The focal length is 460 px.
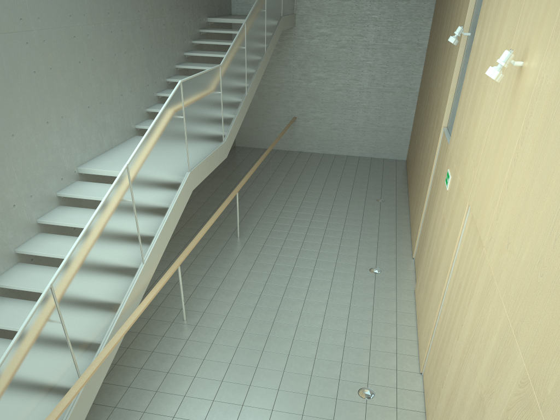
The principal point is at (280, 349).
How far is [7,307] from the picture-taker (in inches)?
191

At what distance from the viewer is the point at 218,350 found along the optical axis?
5.68 meters

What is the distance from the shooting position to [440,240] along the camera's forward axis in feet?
17.5

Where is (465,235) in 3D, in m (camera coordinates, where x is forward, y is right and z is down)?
(4.22, 1.69, -1.03)

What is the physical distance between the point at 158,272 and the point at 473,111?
4.73m

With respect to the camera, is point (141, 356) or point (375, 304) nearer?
point (141, 356)

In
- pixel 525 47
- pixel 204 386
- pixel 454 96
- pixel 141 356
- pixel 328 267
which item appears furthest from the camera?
pixel 328 267

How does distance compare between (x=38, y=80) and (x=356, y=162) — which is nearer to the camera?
(x=38, y=80)

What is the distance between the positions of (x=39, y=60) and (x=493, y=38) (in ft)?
15.5

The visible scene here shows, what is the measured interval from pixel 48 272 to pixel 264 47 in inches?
249

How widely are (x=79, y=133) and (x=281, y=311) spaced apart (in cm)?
352

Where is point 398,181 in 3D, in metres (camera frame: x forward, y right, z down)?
(10.95, 2.80, -3.94)

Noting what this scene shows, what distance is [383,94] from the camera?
11569 millimetres

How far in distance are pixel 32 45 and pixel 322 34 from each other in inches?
323

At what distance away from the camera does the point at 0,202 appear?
4.92m

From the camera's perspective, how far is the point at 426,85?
9734 millimetres

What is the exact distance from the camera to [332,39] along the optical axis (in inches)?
436

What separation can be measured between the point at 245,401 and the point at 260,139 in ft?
32.9

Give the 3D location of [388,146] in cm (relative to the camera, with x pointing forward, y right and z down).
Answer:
(1226, 286, -534)

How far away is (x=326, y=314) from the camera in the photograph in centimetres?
638

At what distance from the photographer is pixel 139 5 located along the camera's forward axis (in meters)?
7.08

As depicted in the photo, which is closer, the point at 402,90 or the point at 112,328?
the point at 112,328

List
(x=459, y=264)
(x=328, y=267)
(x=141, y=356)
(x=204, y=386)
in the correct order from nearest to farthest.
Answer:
(x=459, y=264)
(x=204, y=386)
(x=141, y=356)
(x=328, y=267)
